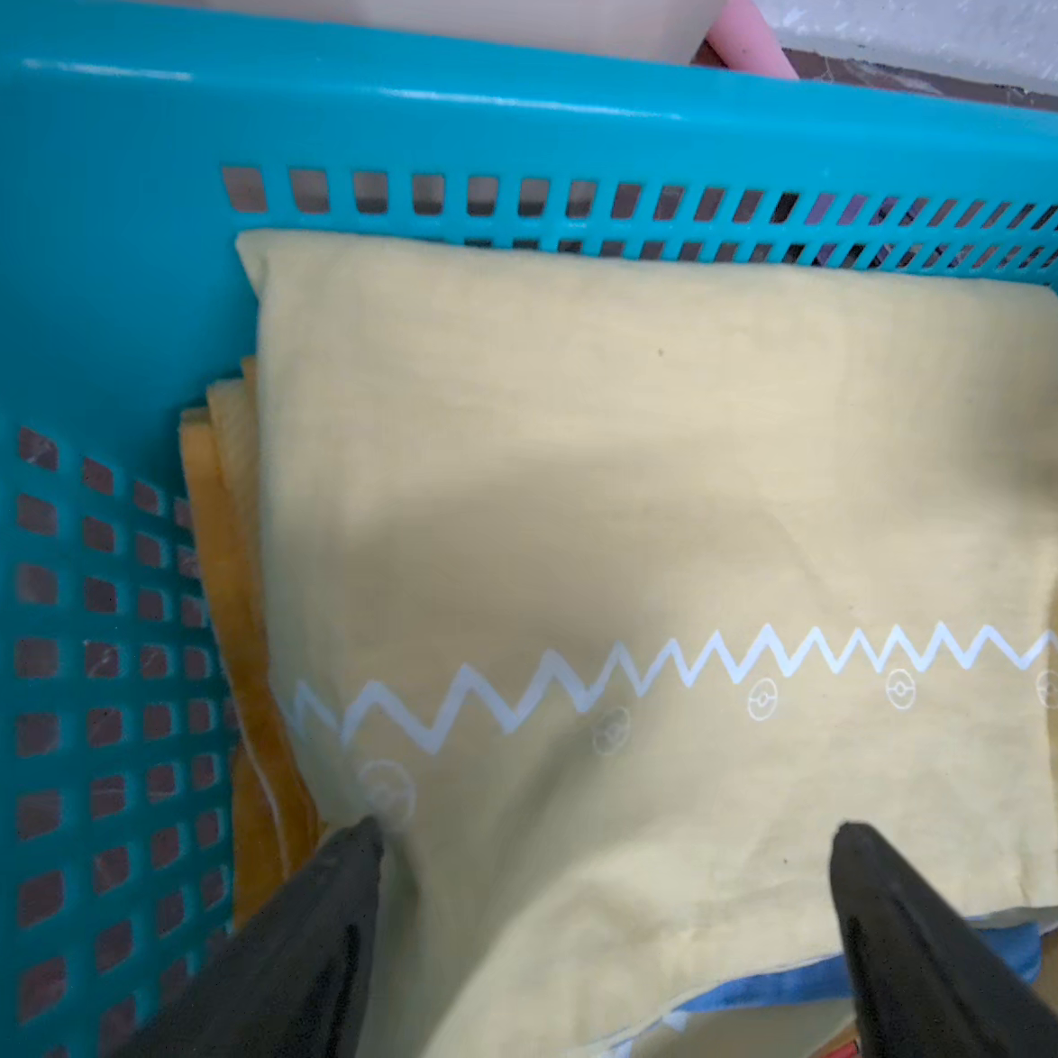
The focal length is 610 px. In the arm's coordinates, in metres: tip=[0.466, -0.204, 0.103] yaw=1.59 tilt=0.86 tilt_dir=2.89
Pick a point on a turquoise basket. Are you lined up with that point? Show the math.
Turquoise basket: pixel (13, 162)
Spot straight below the gripper: (542, 824)
Gap right in the image ~ -0.096 m
Gap up in the image ~ 0.094 m
Image right, in the arm's axes = (cos(yaw), sin(yaw)) = (cos(1.59), sin(1.59)) = (-0.019, 1.000)
Image up, in the arm's axes = (-sin(yaw), cos(yaw)) = (-1.000, -0.019)
Move = gap right * image right + gap up * image up = -0.096 * (-0.019, 1.000) + 0.094 * (-1.000, -0.019) = (-0.092, -0.098) m
Target = tip + move = (0.466, -0.204) + (-0.092, -0.098) = (0.374, -0.302) m
Length of the move = sqrt((-0.092)**2 + (-0.098)**2) = 0.134 m
Lined up (within 0.02 m)? 0.134 >= 0.02, so no
